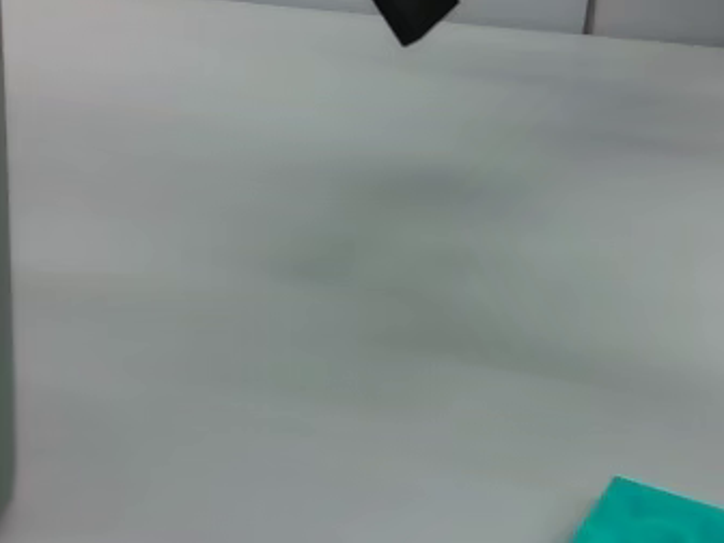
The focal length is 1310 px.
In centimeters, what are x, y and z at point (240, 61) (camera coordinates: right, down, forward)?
(-6.2, -10.6, 66.9)

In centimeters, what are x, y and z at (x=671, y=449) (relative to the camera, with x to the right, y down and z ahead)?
(8.0, 4.6, 34.3)

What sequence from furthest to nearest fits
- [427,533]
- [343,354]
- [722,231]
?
[722,231]
[343,354]
[427,533]

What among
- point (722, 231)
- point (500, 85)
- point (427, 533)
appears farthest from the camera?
point (500, 85)

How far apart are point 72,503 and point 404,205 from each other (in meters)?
0.222

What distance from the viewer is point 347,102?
2.015 feet

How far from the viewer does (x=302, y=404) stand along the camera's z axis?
1.160 ft

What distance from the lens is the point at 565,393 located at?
36.8 cm

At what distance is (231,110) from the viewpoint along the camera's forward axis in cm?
59.2

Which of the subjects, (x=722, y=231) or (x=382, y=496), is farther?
(x=722, y=231)

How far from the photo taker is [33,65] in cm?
64.3

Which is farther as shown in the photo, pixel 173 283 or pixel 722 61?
pixel 722 61

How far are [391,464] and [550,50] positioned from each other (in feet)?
1.412

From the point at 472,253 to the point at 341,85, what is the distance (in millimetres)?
209

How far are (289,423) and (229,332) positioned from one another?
5.6cm

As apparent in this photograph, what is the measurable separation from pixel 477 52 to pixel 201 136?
0.206 metres

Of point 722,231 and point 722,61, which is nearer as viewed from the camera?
point 722,231

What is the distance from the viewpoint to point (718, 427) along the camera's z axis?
1.163 ft

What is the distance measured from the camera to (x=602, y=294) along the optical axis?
0.429 meters

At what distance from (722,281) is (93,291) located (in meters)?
0.207

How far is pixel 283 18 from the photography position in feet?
2.500

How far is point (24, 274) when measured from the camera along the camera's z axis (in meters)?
0.421

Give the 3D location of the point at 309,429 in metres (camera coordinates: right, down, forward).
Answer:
(-0.014, 0.042, 0.342)
